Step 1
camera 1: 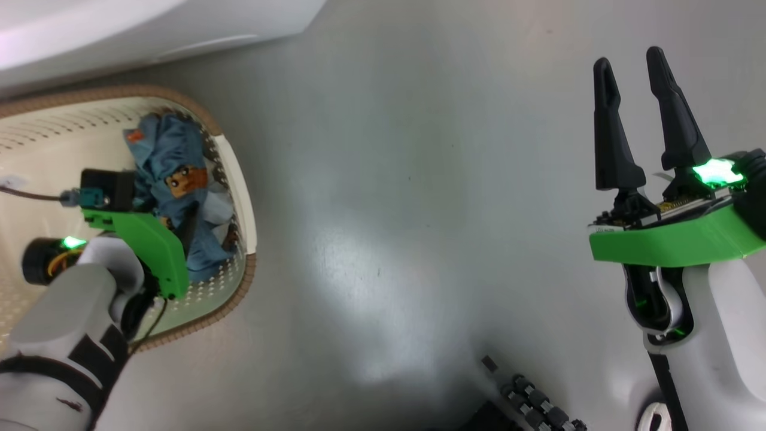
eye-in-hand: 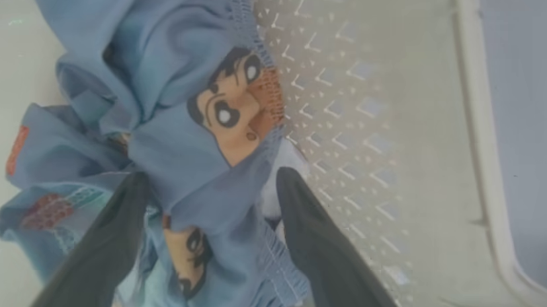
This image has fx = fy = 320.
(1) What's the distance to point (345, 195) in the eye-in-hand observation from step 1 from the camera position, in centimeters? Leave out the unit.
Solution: 14.2
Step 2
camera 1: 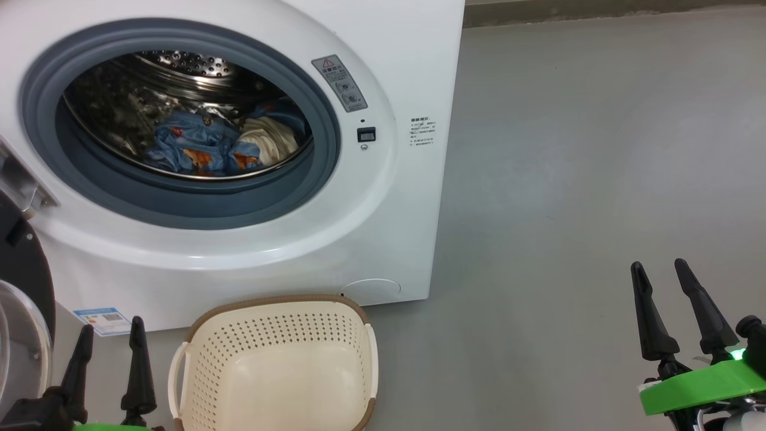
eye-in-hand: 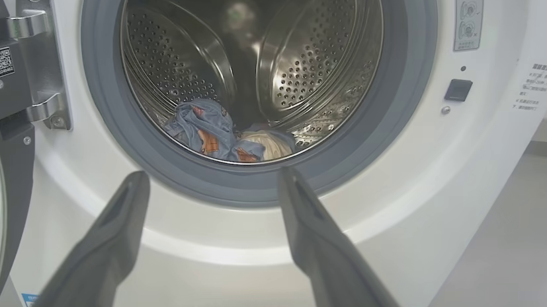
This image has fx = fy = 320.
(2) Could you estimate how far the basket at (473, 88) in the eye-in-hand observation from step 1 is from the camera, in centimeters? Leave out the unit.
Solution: 9.0
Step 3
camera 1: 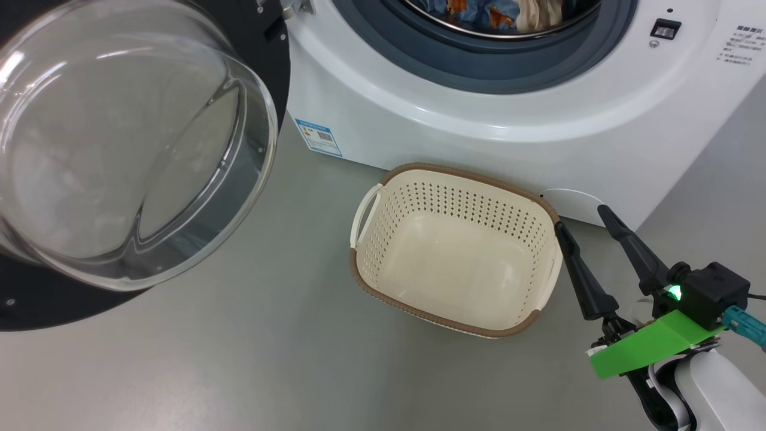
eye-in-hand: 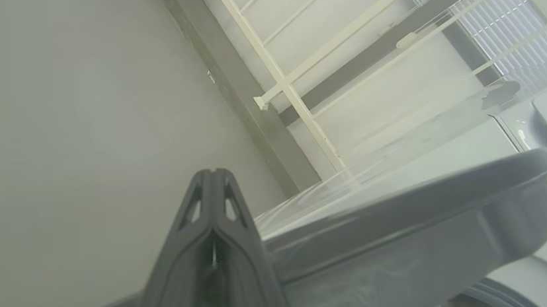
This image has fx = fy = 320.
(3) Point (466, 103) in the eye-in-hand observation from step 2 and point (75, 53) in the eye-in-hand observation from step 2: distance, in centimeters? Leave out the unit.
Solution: 39.7
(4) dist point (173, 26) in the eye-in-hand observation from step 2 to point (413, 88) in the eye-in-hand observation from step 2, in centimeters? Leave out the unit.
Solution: 46.4
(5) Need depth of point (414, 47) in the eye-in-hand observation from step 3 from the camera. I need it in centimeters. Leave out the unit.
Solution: 122.6
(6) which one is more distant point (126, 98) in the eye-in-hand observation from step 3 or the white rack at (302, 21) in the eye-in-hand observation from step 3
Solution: white rack at (302, 21) in the eye-in-hand observation from step 3
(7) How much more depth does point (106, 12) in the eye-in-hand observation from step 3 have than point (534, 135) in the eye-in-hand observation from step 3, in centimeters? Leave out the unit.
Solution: 68.5
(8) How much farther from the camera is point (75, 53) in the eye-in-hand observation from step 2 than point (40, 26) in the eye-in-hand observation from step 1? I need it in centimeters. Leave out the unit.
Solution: 12.4
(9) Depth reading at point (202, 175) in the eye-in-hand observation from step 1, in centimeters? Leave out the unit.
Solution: 9.3
